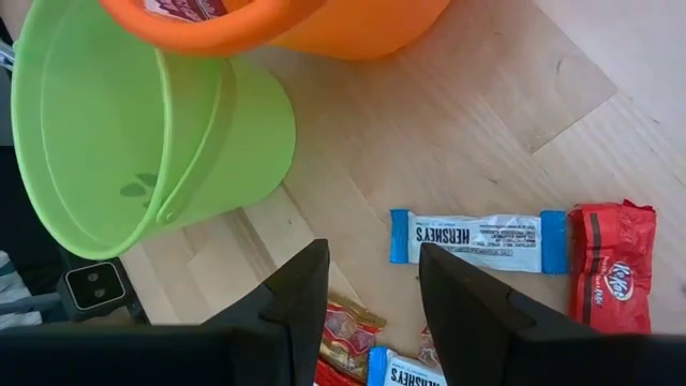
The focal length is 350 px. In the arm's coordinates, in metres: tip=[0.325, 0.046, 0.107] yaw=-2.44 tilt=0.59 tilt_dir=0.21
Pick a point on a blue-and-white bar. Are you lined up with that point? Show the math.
Blue-and-white bar: at (477, 237)
Spot straight below the gripper: (455, 214)
Gap right in the picture ≈ 0.012 m
Gap up in the picture ≈ -0.012 m
Picture right, in the arm's axes = (cos(yaw), sin(yaw)) = (cos(-2.44), sin(-2.44)) = (-0.764, -0.645)
Picture up, in the arm's axes = (-sin(yaw), cos(yaw)) = (0.645, -0.764)
Move = gap right * picture right + gap up * picture up = 0.012 * (-0.764, -0.645) + (-0.012) * (0.645, -0.764) = (-0.017, 0.001) m
New position = tip + move = (0.325, 0.046) + (-0.017, 0.001) = (0.308, 0.047) m
Distance to move = sqrt((-0.017)^2 + 0.001^2) = 0.017 m
Lined up (within 0.02 m)? 0.017 < 0.02, so yes
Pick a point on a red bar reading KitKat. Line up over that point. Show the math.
Red bar reading KitKat: at (612, 266)
Spot straight below the gripper: (455, 214)
Gap right in the picture ≈ 0.072 m
Gap up in the picture ≈ -0.018 m
Picture right, in the arm's axes = (cos(yaw), sin(yaw)) = (cos(-2.44), sin(-2.44)) = (-0.764, -0.645)
Picture up, in the arm's axes = (-sin(yaw), cos(yaw)) = (0.645, -0.764)
Move = gap right * picture right + gap up * picture up = 0.072 * (-0.764, -0.645) + (-0.018) * (0.645, -0.764) = (-0.067, -0.033) m
New position = tip + move = (0.325, 0.046) + (-0.067, -0.033) = (0.258, 0.013) m
Distance to move = sqrt((-0.067)^2 + (-0.033)^2) = 0.075 m
Already lined up (within 0.02 m)? 0.075 >= 0.02, so no
